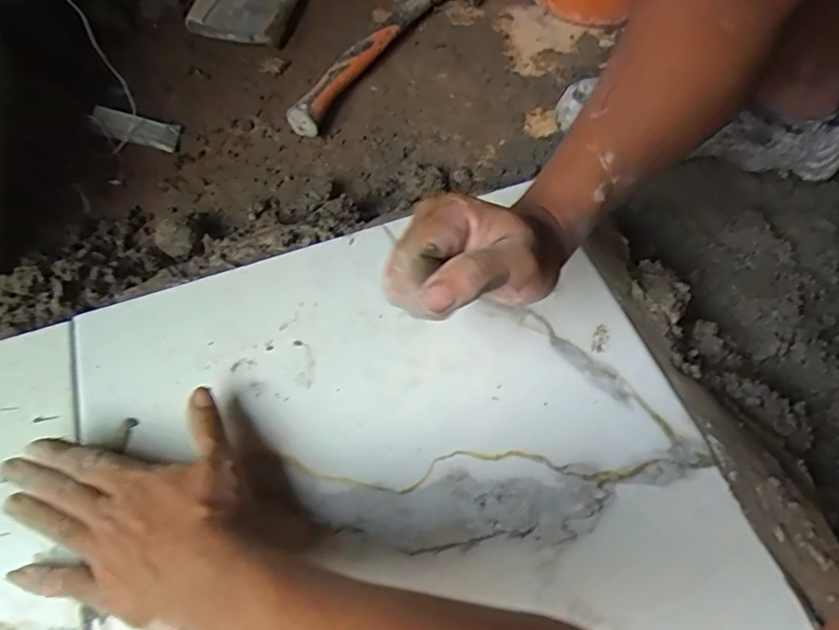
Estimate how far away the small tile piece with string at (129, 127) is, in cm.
58.2
